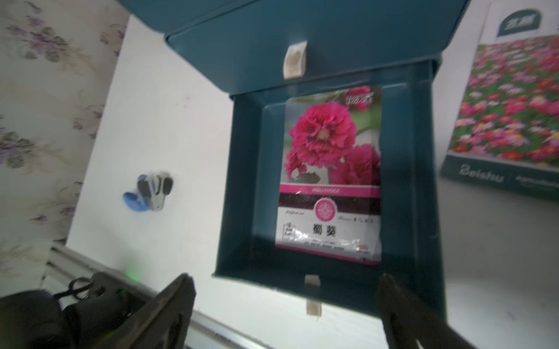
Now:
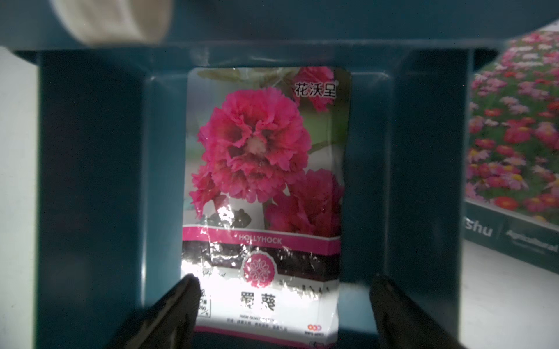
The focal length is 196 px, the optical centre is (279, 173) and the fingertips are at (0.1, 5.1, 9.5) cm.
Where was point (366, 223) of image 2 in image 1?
[398, 177]
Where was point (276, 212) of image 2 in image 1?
[336, 173]
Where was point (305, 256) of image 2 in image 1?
[355, 199]
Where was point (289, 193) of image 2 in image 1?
[344, 160]
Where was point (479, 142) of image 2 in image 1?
[485, 117]
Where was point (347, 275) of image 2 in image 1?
[386, 213]
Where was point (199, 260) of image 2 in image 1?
[288, 205]
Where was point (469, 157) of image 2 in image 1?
[477, 129]
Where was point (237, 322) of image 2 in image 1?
[310, 244]
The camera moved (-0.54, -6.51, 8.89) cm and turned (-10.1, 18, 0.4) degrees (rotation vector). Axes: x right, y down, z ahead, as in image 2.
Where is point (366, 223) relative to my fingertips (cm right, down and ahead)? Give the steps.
Same point in image 1: (398, 177)
Lens distortion: small
With the camera's turn undone = (398, 177) rotated by (10.1, -18, -0.4) degrees = (326, 143)
Disparity in y = 143 − 223 = -80 px
Pixels from centre = 143 − 173 = -30 px
Depth = (focal length × move down − pixels from centre × move ahead) ÷ disparity = (196 × (-6.51) − (-30) × 8.89) ÷ (-80) = (-1275.96 − (-266.7)) ÷ (-80) = -1009.26 ÷ (-80) = 12.6 cm
Right of the camera ≈ 5.6 cm
Down from the camera ≈ 3.0 cm
From the fingertips = (right, down, depth) − fingertips = (5.6, 3.0, 12.6) − (0.1, 5.1, 9.5) = (5.5, -2.1, 3.1) cm
Between the fingers? no
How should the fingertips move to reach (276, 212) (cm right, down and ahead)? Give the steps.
Same point in image 1: (336, 173)
Lens distortion: small
With the camera's turn undone = (336, 173) rotated by (10.1, -18, -0.4) degrees = (273, 138)
Disparity in y = 138 − 212 = -74 px
Pixels from centre = 138 − 173 = -35 px
Depth = (focal length × move down − pixels from centre × move ahead) ÷ disparity = (196 × (-6.51) − (-35) × 8.89) ÷ (-74) = (-1275.96 − (-311.15)) ÷ (-74) = -964.81 ÷ (-74) = 13.0 cm
Right of the camera ≈ -0.2 cm
Down from the camera ≈ 2.4 cm
From the fingertips = (right, down, depth) − fingertips = (-0.2, 2.4, 13.0) − (0.1, 5.1, 9.5) = (-0.3, -2.7, 3.5) cm
Between the fingers? no
